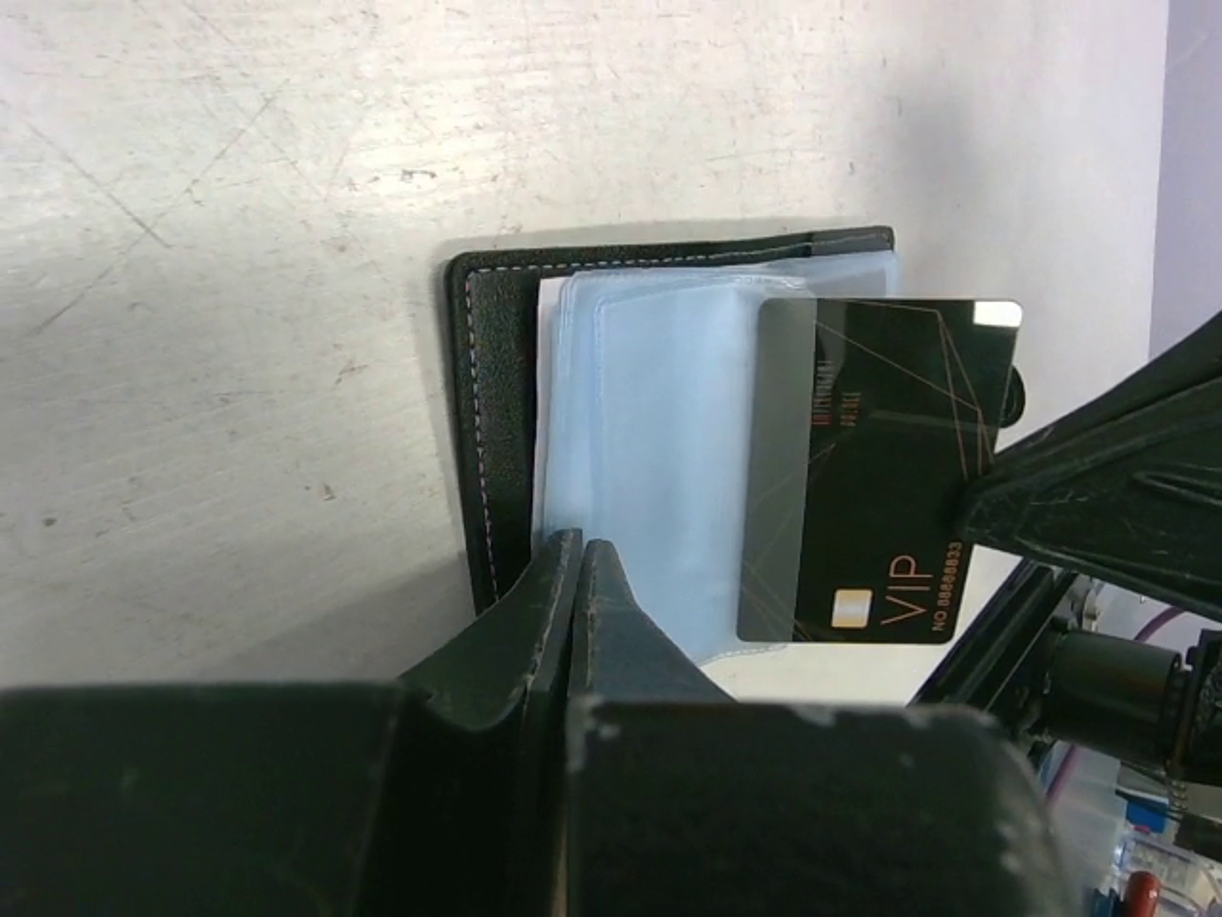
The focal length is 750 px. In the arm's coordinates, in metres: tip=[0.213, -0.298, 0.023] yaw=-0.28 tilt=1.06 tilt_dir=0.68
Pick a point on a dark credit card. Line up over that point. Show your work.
Dark credit card: pixel (881, 392)
Where the gripper would land: (550, 546)
Gap right in the picture: about 0.056 m
Gap up in the picture: about 0.032 m
Picture right, in the arm's axes = (cos(yaw), sin(yaw)) = (cos(-0.28), sin(-0.28)) = (0.961, -0.276)
Picture up, in the arm's axes = (-sin(yaw), cos(yaw)) = (0.276, 0.961)
Move = gap right * picture right + gap up * picture up = 0.056 * (0.961, -0.276) + 0.032 * (0.276, 0.961) = (0.063, 0.015) m
New position = tip + move = (0.213, -0.298) + (0.063, 0.015) = (0.276, -0.283) m
Distance to move = sqrt(0.063^2 + 0.015^2) = 0.065 m
Lined up before the move (within 0.02 m)? 0.065 >= 0.02, so no
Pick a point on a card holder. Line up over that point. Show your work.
Card holder: pixel (489, 285)
Where the gripper would land: (550, 546)
Gap right in the picture: about -0.018 m
Gap up in the picture: about 0.050 m
Picture right, in the arm's axes = (cos(yaw), sin(yaw)) = (cos(-0.28), sin(-0.28)) = (0.961, -0.276)
Picture up, in the arm's axes = (-sin(yaw), cos(yaw)) = (0.276, 0.961)
Move = gap right * picture right + gap up * picture up = -0.018 * (0.961, -0.276) + 0.050 * (0.276, 0.961) = (-0.003, 0.053) m
New position = tip + move = (0.213, -0.298) + (-0.003, 0.053) = (0.210, -0.245) m
Distance to move = sqrt((-0.003)^2 + 0.053^2) = 0.053 m
Lined up before the move (within 0.02 m)? 0.053 >= 0.02, so no
